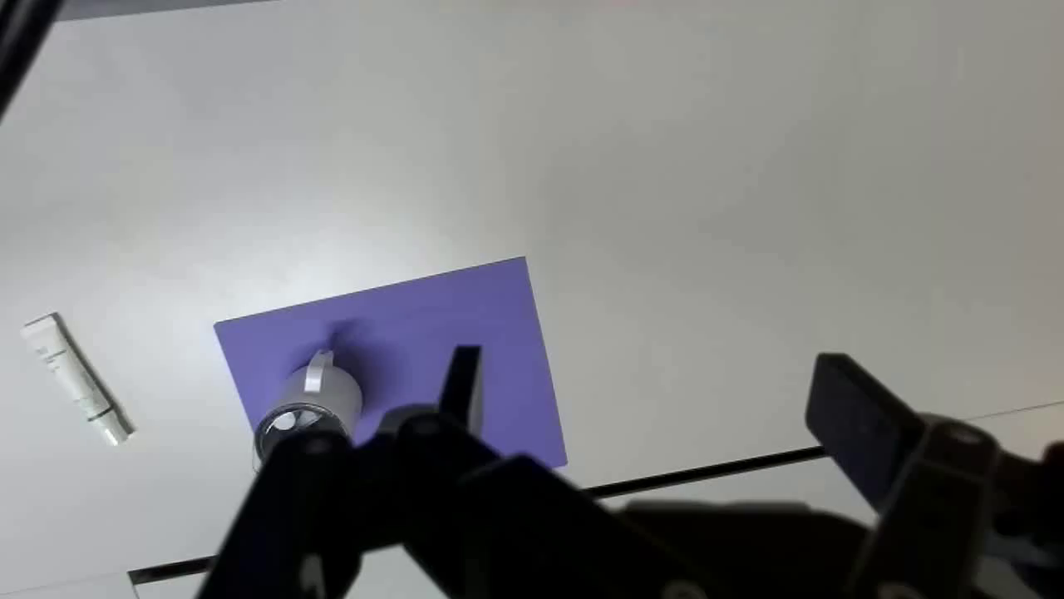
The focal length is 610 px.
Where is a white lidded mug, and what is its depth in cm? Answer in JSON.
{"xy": [332, 394], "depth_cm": 58.1}
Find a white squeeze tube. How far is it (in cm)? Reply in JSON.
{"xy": [71, 375], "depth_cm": 59.7}
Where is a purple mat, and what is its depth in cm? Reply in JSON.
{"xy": [432, 316], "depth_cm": 64.5}
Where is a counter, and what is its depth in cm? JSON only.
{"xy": [665, 209], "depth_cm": 64.6}
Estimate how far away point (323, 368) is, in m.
0.58
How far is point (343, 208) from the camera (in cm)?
59.9
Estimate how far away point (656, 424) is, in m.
0.72
